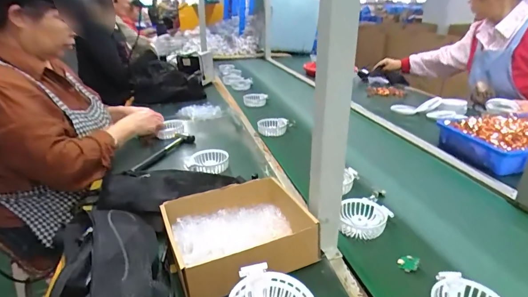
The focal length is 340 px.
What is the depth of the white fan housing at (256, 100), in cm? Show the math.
Endpoints: (242, 98), (267, 98)
True size: about 9.5 cm
Size in pixels = 267 - 242 = 25 px
Distance = focal length * true size / size in pixels = 340 * 9.5 / 25 = 129.2 cm
